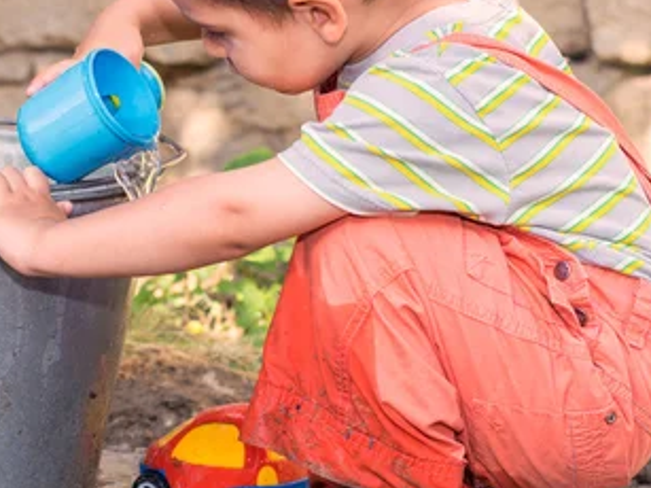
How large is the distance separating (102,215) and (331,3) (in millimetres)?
402

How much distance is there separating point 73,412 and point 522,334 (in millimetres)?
700

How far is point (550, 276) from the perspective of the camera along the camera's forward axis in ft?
7.98

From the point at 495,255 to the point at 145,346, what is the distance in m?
1.62

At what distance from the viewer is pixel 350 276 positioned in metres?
2.37

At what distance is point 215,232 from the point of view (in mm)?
2336

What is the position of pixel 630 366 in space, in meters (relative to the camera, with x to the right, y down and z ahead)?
(0.41, 0.16, 2.49)

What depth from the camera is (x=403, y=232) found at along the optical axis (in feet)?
7.77

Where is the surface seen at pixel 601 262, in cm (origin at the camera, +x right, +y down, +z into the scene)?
(37, 2, 250)

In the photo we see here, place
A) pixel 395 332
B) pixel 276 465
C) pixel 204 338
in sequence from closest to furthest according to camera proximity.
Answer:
pixel 395 332
pixel 276 465
pixel 204 338

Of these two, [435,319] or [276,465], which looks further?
[276,465]

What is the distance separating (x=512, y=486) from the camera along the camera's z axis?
2557 millimetres

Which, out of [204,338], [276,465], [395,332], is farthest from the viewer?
[204,338]

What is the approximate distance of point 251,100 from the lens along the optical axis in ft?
15.5

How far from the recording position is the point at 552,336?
2.42 meters

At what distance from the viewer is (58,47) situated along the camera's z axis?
478 centimetres

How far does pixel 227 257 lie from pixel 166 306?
181 centimetres

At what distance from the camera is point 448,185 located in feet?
7.72

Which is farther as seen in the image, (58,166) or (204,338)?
(204,338)

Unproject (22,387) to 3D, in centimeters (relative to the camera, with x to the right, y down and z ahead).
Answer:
(-43, 20, 260)

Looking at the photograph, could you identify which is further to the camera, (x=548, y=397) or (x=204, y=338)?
(x=204, y=338)

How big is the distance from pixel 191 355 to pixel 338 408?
1.44 m

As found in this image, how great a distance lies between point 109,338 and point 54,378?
0.12 metres
